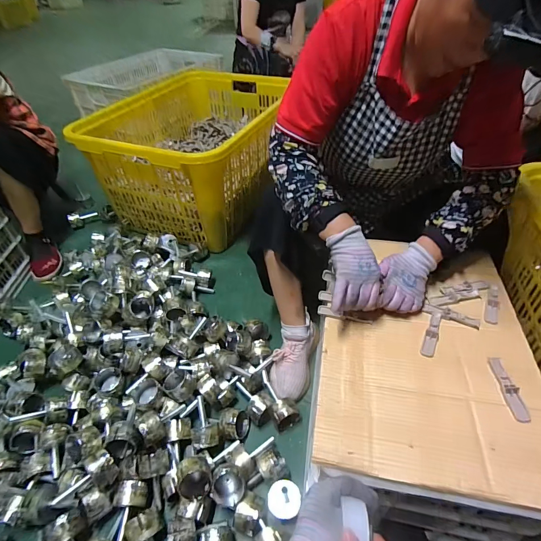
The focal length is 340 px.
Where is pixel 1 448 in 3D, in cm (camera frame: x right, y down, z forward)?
(-59.5, 39.4, 74.8)

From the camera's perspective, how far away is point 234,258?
122.8 centimetres

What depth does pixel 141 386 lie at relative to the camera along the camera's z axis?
0.772m

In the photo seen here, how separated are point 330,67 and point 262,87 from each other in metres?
1.140

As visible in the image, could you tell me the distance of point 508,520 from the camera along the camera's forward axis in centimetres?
48.4

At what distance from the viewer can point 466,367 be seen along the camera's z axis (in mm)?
555

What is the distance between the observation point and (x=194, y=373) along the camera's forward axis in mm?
813

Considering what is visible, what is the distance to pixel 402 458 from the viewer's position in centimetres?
46.0

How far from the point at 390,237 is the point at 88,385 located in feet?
2.866

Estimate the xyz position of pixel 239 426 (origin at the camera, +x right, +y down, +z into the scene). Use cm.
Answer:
(-7.0, 35.2, 76.2)

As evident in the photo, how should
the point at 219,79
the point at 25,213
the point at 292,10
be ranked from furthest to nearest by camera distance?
the point at 292,10
the point at 219,79
the point at 25,213

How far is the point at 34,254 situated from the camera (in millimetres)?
1181

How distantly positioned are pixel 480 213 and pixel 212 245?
2.751ft

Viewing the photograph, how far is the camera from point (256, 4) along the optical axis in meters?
1.789

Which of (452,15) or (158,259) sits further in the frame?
(158,259)

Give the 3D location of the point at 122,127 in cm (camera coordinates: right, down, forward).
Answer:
(-59.4, -57.6, 135.4)

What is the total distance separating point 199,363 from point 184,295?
26.4cm

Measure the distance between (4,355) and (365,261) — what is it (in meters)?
1.120

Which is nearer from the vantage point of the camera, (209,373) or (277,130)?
(277,130)

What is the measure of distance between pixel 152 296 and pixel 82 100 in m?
1.254

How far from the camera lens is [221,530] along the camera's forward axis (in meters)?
0.601

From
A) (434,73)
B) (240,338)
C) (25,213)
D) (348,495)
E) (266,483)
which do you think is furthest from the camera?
(25,213)

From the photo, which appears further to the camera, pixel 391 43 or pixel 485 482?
pixel 391 43
